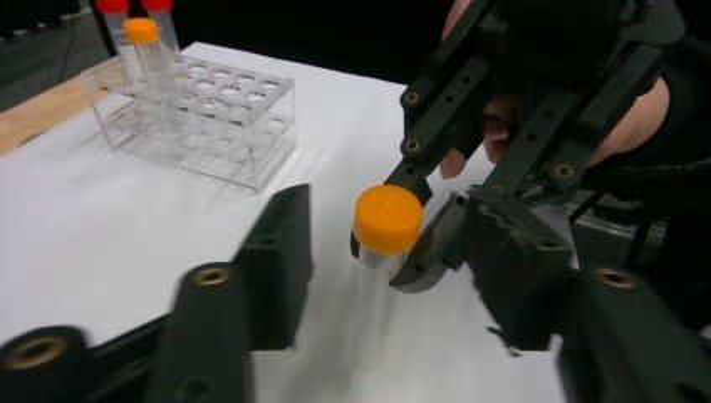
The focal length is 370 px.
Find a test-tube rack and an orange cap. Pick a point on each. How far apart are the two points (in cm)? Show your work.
Test-tube rack: at (230, 104), depth ≈ 28.9 cm
Orange cap: at (388, 207), depth ≈ 11.2 cm
Offset in the image plane ≈ 13.5 cm
Depth offset = 28.9 - 11.2 = 17.7 cm
Straight-line distance = sqrt(offset in the image plane^2 + depth offset^2) = sqrt(13.5^2 + 17.7^2) = 22.3 cm
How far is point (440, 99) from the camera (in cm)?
14.9
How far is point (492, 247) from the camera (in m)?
0.08
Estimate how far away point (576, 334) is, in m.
0.07
